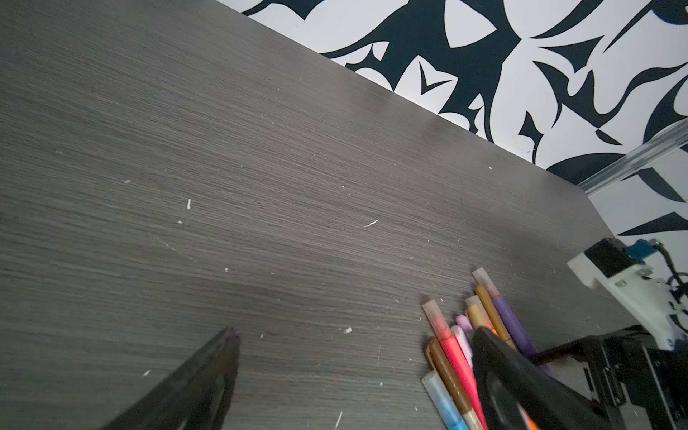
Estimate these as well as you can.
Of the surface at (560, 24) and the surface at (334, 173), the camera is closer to the surface at (334, 173).
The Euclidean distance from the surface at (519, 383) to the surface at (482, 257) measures 308 mm.
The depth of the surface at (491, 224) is 401 mm.
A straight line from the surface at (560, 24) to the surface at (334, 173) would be 523 mm long.
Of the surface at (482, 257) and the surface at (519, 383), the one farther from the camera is the surface at (482, 257).
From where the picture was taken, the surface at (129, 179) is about 208 mm away.
